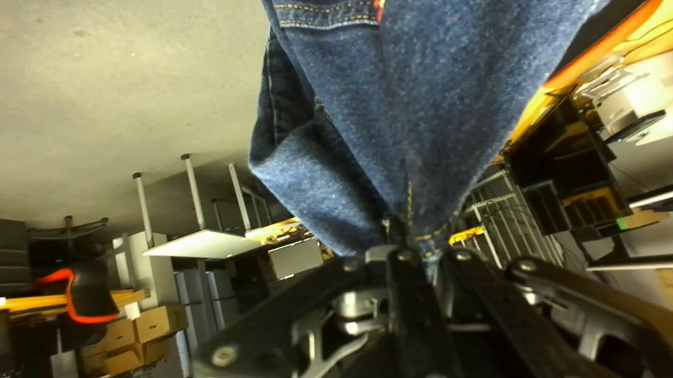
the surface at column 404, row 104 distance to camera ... 0.15 metres.
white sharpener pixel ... Not in this picture.
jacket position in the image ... column 436, row 105
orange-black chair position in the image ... column 87, row 289
